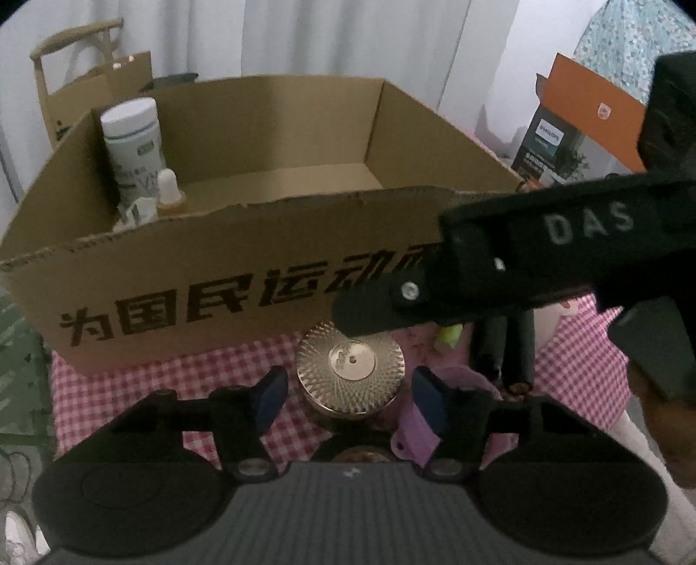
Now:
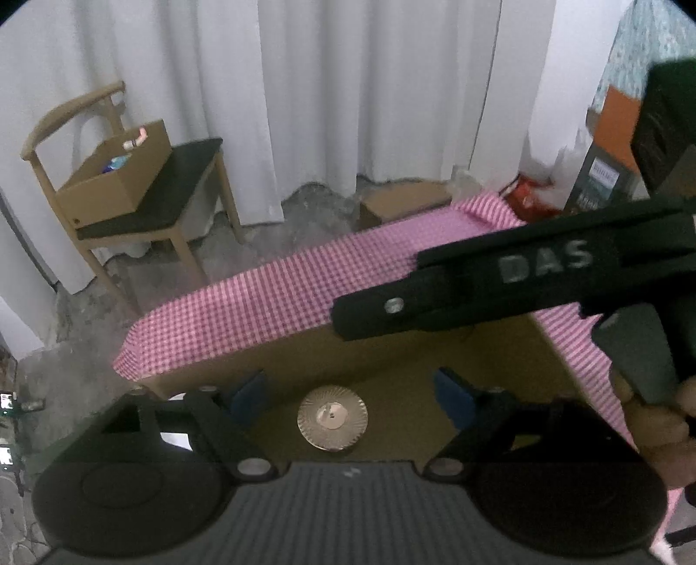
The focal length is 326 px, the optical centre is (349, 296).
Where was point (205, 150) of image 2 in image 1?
[181, 82]
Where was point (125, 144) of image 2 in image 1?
[114, 65]
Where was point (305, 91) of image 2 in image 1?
[278, 47]
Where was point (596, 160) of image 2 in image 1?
[543, 120]
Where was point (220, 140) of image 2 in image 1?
[195, 75]
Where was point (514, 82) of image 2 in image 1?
[475, 59]
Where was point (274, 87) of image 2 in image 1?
[252, 39]
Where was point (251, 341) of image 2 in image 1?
hidden
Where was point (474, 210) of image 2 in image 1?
hidden
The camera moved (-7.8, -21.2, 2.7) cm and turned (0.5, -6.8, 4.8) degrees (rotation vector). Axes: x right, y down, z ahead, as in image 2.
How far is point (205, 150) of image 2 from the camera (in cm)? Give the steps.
Same point in image 1: (181, 82)
Lens distortion: too large to triangulate
Estimated depth ≈ 79.2 cm
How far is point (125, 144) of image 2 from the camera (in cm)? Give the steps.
Same point in image 1: (114, 65)
Lens distortion: too large to triangulate
Estimated depth ≈ 61.5 cm
